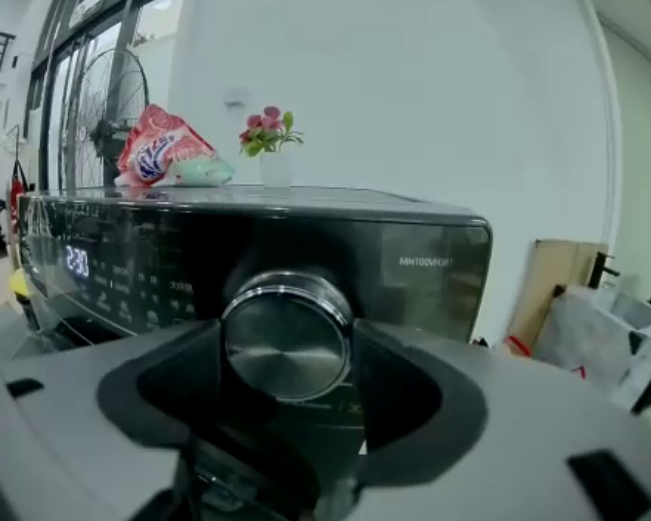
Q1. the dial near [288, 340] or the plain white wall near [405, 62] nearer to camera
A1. the dial

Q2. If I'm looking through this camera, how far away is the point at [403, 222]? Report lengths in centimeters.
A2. 10.5 cm

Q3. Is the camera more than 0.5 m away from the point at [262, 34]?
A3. yes

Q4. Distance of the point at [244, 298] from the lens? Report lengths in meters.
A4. 0.095 m

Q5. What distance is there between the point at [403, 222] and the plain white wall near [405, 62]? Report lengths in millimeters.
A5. 949 mm

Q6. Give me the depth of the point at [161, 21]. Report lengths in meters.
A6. 0.779 m

